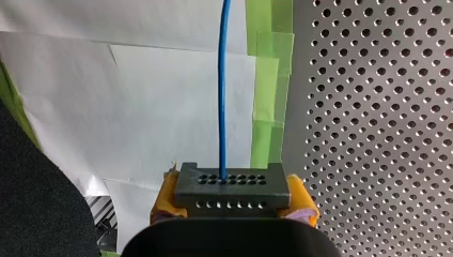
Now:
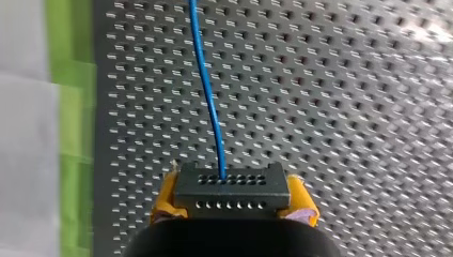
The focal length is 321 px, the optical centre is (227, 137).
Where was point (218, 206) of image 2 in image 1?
moved
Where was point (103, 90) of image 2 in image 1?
[299, 58]
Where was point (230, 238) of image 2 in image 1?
on the gripper
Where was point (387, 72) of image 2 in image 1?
out of view
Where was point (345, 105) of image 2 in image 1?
out of view
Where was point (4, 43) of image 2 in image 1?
[204, 22]
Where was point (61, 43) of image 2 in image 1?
[261, 16]
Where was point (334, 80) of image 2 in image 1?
out of view
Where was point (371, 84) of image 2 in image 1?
out of view
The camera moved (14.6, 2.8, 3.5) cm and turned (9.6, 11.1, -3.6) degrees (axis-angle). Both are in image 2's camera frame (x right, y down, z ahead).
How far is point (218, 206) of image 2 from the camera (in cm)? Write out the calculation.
Match in image 1: it moved, so can't triangulate
Depth: about 11.2 cm
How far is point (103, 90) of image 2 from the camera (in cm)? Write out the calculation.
Match in image 1: (299, 58)
Lens distortion: small
Corrected for the turn = (299, 58) rotated by (-9.6, -11.1, 3.6) degrees = (237, 117)
Disparity in x = 237 - 103 = 134 px
Pixels from centre = 237 - 227 = 10 px
Depth = (focal length * move right - pixels from centre * move ahead) / disparity = (321 * 14.6 - 10 * 3.5) / 134 = (4686.6 - 35) / 134 = 4651.6 / 134 = 34.7 cm
